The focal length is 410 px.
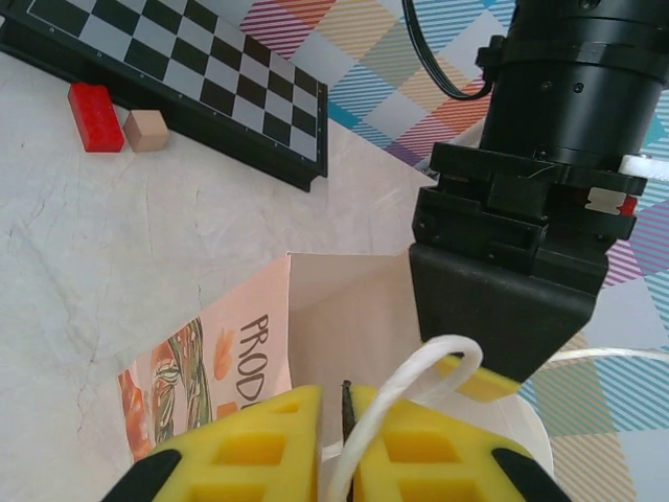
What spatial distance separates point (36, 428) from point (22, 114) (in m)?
0.267

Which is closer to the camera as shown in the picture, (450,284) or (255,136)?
(450,284)

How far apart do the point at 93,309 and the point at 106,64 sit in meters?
0.233

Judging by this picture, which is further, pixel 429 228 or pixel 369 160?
pixel 369 160

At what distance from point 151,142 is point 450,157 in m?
0.362

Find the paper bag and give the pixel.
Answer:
(345,303)

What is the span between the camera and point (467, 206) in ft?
0.461

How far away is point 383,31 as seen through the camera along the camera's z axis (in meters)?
0.596

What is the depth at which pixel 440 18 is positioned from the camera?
578mm

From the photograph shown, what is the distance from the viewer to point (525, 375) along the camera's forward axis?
138 millimetres

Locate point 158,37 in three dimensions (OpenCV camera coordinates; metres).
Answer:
(-0.186, -0.234, 0.443)

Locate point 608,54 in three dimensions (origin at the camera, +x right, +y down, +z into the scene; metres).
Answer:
(0.091, -0.064, 0.132)

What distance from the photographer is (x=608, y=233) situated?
13.9 centimetres

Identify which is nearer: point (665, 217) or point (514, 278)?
point (514, 278)

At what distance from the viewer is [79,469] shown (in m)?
0.292

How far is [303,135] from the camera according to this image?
0.536 meters

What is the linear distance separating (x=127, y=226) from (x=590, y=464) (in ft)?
1.971

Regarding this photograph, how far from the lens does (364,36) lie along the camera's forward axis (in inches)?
23.72
